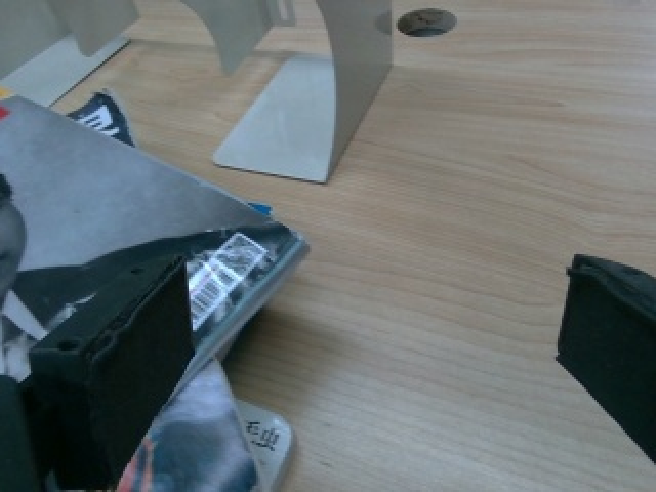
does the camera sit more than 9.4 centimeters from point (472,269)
Yes
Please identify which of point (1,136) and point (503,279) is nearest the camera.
point (503,279)
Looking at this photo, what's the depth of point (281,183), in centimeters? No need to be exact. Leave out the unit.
27
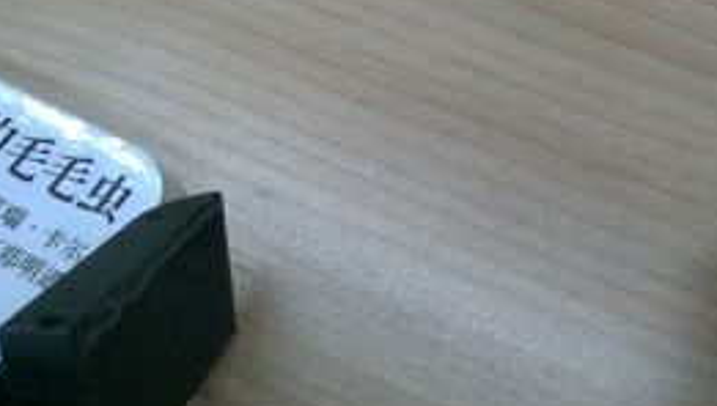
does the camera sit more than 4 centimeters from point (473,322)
Yes
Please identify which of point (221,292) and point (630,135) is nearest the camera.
point (221,292)
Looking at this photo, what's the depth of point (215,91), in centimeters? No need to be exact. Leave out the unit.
12
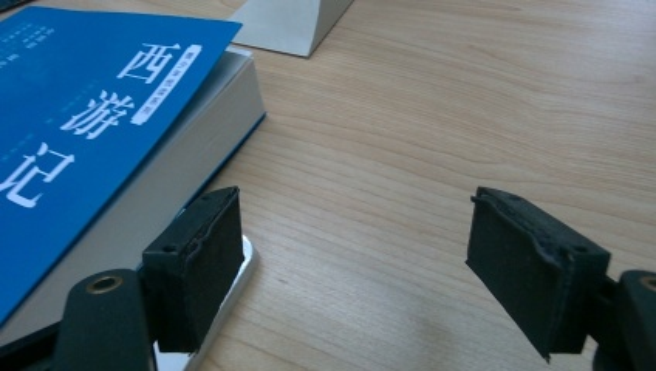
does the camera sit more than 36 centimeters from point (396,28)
No
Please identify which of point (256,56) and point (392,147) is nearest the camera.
point (392,147)
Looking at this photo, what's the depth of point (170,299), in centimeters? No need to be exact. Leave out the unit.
6
